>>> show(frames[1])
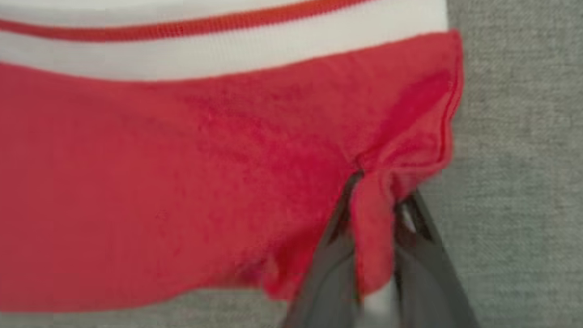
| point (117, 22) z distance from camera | 11.1 centimeters |
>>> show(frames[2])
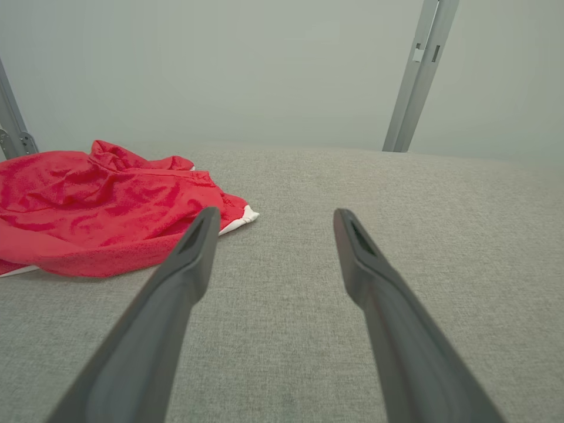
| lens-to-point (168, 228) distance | 24.3 centimeters |
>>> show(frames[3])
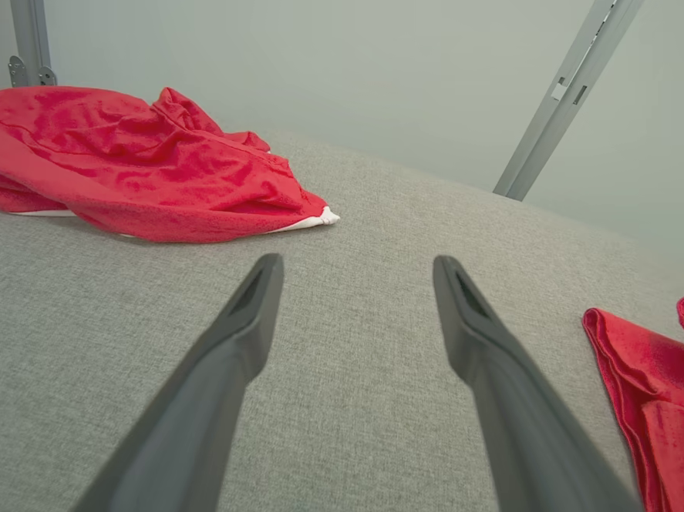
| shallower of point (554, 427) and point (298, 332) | Point (554, 427) |
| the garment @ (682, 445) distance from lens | 20.2 centimeters |
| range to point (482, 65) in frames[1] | 9.5 centimeters |
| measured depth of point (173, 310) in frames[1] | 11.4 centimeters |
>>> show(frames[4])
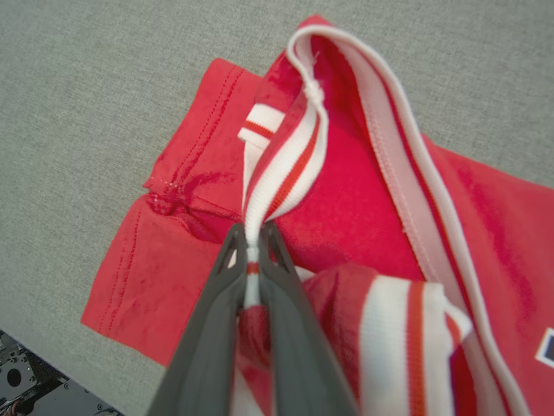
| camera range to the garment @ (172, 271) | 14.2 centimeters |
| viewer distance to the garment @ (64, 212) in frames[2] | 26.1 centimeters |
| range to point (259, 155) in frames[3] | 32.6 centimeters |
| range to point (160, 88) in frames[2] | 66.7 centimeters |
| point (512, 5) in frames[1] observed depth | 9.3 centimeters |
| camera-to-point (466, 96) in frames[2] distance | 70.2 centimeters |
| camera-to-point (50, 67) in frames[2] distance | 62.7 centimeters |
